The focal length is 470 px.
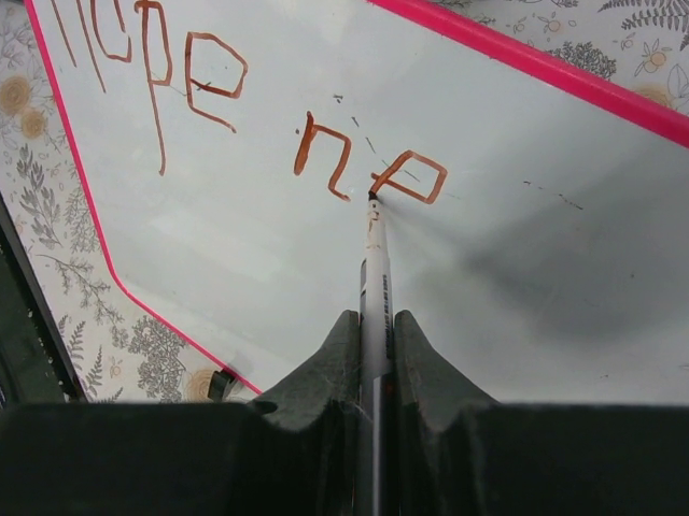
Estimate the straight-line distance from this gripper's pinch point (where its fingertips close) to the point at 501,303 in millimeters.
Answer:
55

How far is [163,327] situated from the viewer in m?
0.42

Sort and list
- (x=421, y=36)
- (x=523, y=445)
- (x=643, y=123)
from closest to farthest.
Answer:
(x=523, y=445)
(x=643, y=123)
(x=421, y=36)

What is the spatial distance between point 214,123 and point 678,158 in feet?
0.58

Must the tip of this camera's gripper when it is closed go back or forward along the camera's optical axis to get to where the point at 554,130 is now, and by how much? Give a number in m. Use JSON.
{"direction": "back", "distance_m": 0.021}

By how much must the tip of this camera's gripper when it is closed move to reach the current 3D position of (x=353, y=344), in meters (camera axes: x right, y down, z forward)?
(-0.009, 0.001, -0.038)

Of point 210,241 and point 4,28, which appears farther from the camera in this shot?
point 4,28

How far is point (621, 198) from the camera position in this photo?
12.7cm

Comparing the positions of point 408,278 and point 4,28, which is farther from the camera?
point 4,28

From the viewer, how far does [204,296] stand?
319 millimetres

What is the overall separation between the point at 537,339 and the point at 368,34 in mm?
124

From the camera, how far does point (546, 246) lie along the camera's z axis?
0.15 metres

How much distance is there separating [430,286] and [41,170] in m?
0.44

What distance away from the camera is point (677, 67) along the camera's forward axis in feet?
1.08

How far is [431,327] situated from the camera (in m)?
0.20

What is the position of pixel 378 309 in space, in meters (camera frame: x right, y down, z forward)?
(0.010, 0.015, 0.135)

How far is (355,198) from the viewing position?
0.19 m

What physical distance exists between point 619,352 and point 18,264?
511 mm

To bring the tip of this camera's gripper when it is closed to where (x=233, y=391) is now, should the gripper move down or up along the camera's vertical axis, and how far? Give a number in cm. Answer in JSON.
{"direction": "down", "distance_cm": 9.0}

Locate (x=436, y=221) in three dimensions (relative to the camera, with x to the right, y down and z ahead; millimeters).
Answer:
(34, -13, 171)

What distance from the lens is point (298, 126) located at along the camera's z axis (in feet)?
0.61

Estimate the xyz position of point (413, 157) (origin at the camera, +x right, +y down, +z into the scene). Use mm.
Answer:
(25, -35, 161)

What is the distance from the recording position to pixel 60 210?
45.8 cm

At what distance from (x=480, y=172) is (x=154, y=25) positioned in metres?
0.15

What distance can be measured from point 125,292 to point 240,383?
5.02 inches

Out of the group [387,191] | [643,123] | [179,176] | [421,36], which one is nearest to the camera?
[643,123]

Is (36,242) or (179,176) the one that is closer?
(179,176)
